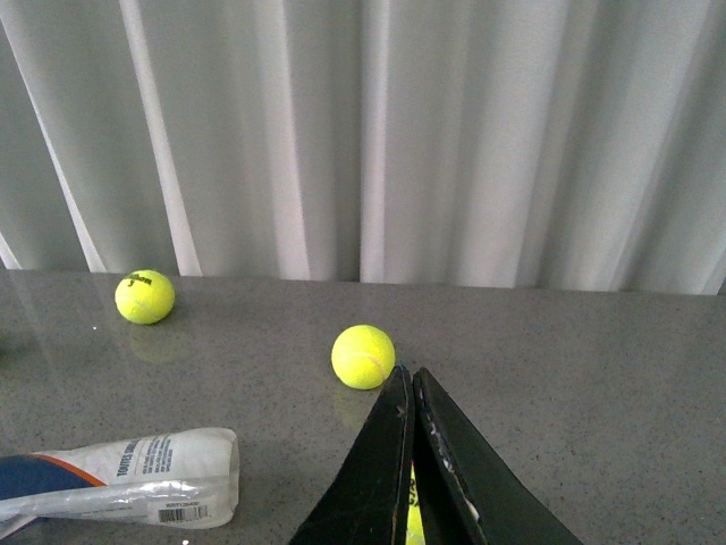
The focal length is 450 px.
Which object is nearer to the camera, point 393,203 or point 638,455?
point 638,455

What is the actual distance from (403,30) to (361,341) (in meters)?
0.349

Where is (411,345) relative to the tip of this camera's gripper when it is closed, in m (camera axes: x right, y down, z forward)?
(0.051, 0.062, 0.463)

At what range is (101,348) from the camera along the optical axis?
55.2 centimetres

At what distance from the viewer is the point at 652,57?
51.9cm

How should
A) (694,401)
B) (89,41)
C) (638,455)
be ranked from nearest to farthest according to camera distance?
(638,455) < (694,401) < (89,41)

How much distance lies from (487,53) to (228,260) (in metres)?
0.471

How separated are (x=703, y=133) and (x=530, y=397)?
1.387 ft

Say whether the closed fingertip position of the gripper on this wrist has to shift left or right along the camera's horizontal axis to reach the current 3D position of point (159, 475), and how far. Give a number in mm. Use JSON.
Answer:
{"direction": "left", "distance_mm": 152}

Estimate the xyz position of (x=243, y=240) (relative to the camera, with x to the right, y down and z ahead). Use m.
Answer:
(-0.189, -0.060, 0.712)

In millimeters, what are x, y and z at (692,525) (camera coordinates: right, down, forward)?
(266, 200, 363)

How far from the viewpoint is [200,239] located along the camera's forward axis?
0.675m

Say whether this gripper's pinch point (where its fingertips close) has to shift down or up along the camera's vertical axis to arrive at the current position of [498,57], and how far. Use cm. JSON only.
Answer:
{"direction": "up", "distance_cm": 28.5}

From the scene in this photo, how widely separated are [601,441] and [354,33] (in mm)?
526

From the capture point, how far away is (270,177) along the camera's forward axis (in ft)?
2.074

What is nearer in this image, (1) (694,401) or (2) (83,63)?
(1) (694,401)

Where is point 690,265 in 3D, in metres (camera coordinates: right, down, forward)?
(0.489, -0.019, 0.669)

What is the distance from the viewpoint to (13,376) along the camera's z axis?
1.655ft

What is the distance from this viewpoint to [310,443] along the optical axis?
1.400 ft

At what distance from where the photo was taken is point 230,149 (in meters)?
0.629

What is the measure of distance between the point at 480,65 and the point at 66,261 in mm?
690

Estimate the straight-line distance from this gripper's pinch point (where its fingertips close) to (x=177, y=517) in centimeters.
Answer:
29.5

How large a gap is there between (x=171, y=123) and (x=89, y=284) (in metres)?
0.294

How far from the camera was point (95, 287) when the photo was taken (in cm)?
67.5

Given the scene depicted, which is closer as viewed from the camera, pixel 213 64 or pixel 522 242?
pixel 213 64

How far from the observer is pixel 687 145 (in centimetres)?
59.4

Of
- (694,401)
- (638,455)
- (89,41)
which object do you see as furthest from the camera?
(89,41)
